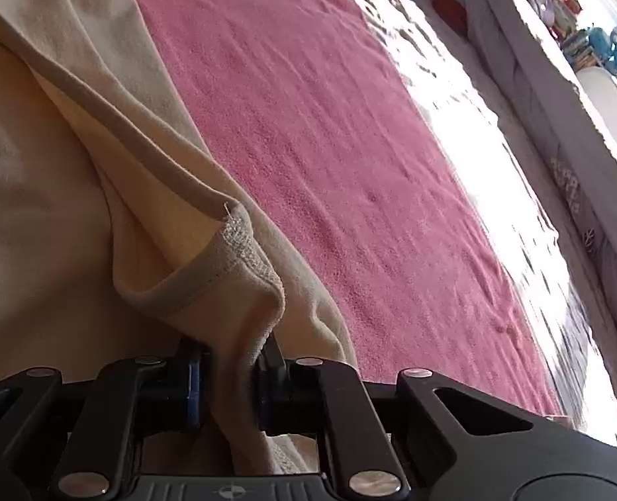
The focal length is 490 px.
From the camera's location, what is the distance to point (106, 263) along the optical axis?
0.451ft

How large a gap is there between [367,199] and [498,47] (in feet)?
2.670

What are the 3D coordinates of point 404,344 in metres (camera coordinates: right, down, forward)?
(0.059, 0.057, 0.294)

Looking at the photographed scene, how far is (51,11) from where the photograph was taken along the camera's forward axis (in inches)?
5.86

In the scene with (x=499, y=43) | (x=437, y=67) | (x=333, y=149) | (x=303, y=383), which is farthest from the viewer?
(x=499, y=43)

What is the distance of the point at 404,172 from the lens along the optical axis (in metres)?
0.409

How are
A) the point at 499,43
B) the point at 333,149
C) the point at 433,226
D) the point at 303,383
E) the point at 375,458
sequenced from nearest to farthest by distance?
the point at 375,458 < the point at 303,383 < the point at 333,149 < the point at 433,226 < the point at 499,43

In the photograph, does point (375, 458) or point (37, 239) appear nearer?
point (375, 458)

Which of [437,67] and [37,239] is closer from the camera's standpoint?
[37,239]

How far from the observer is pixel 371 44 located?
20.16 inches

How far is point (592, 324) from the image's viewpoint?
2.371 ft

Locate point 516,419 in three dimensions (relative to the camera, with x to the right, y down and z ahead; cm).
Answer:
(3.5, 2.8, 7.4)

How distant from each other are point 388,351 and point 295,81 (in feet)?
0.647

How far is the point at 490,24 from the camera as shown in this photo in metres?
0.942

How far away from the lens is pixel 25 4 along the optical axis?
14.2 centimetres

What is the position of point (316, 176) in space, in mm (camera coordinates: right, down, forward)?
(5, -45, 303)

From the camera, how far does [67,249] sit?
13.3 cm

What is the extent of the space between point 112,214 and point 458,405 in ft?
0.367

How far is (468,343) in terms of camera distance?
0.366 meters

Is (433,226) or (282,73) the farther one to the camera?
(433,226)

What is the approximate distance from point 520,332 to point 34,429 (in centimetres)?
47.7

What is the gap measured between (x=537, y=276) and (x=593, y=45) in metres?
2.610

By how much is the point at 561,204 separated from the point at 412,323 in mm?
743
